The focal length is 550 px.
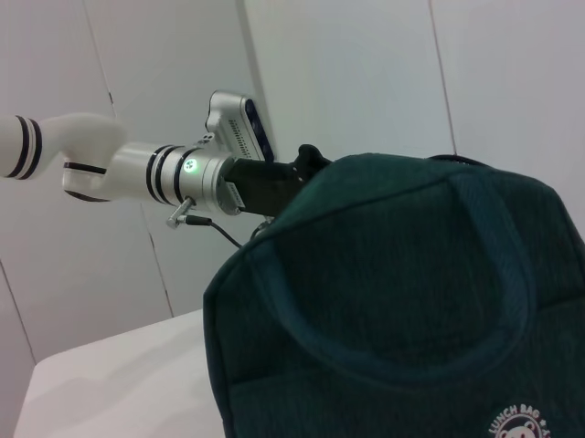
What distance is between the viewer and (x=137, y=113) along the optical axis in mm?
1325

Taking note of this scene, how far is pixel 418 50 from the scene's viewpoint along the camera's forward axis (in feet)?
2.229

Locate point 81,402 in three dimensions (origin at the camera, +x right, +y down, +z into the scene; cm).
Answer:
(-22.1, 18.6, 57.0)

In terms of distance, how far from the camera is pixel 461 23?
0.600m

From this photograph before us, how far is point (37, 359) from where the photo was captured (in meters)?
1.384

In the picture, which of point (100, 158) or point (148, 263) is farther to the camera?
point (148, 263)

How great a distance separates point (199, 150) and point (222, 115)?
0.049 m

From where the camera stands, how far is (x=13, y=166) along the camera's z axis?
50.2 centimetres

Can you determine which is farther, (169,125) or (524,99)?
(169,125)

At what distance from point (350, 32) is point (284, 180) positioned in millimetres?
432

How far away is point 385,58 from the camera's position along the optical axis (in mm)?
749

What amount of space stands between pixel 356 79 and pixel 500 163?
0.303 meters

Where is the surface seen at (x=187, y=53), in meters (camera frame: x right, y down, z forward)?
(-0.262, -0.398, 1.318)

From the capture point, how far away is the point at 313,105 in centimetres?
100.4

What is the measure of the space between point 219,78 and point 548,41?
0.947 meters

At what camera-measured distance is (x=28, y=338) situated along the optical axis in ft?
4.501

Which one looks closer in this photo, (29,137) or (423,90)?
(29,137)
